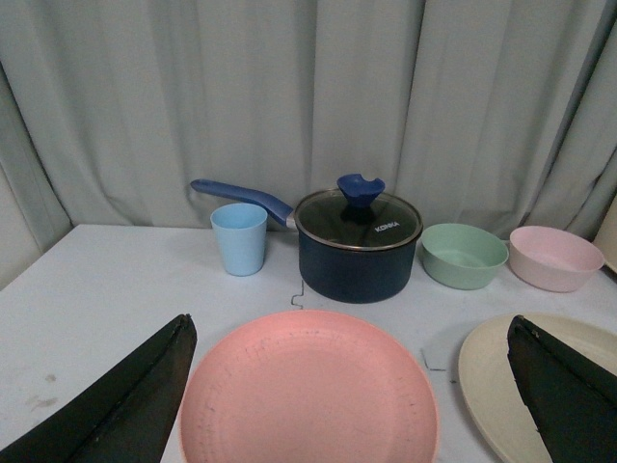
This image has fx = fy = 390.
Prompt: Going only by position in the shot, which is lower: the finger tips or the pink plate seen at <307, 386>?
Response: the pink plate seen at <307, 386>

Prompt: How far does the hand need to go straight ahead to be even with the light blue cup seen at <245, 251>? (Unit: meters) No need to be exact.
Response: 0.37 meters

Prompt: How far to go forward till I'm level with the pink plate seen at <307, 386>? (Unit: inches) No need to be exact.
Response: 7 inches

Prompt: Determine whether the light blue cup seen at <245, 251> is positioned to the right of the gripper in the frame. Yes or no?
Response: no

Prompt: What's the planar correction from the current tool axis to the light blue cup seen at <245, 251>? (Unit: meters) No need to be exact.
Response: left by 0.09 meters, then down by 0.21 meters

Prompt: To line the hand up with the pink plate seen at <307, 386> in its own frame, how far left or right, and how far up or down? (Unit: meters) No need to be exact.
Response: left by 0.01 meters, then down by 0.26 meters

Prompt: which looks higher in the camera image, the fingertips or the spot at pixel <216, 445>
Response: the fingertips

